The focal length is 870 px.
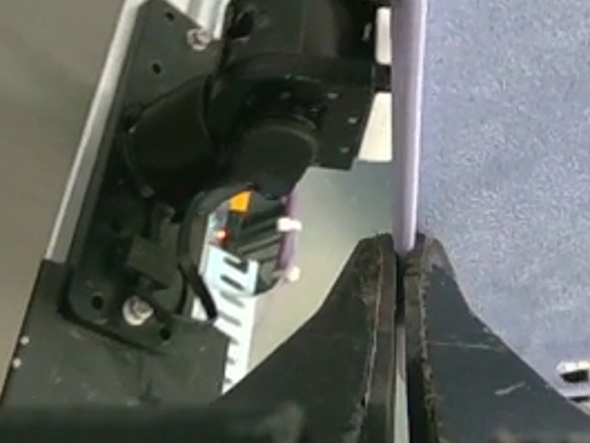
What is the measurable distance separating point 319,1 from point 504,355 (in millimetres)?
305

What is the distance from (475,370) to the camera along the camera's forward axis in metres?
0.088

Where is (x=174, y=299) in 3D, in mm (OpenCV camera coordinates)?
(-58, 38, 446)

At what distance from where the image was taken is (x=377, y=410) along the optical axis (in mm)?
80

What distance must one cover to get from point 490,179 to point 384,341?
4.8 centimetres

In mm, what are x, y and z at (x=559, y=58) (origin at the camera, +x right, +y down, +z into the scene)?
(38, -24, 122)

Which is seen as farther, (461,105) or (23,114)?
(23,114)

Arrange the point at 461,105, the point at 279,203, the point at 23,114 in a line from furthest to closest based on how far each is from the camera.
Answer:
the point at 279,203 → the point at 23,114 → the point at 461,105

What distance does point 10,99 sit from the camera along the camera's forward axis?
417 mm

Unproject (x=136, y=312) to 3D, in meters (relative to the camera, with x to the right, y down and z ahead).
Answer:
(-0.072, 0.042, 0.422)

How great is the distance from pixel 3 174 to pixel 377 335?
335 millimetres

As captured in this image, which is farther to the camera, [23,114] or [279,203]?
[279,203]

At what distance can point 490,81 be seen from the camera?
0.407 feet

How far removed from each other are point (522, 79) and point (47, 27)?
36.7 cm

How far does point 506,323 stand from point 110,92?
1.136ft

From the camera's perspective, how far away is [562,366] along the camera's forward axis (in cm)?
17.0

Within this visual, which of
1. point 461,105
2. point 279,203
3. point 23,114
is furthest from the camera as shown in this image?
point 279,203

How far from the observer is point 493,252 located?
14.8cm

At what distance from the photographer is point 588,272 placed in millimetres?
153

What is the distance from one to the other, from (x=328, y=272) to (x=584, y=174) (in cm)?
42.9

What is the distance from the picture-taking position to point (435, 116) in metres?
0.128

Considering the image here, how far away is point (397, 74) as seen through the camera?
0.114m

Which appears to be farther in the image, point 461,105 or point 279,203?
point 279,203
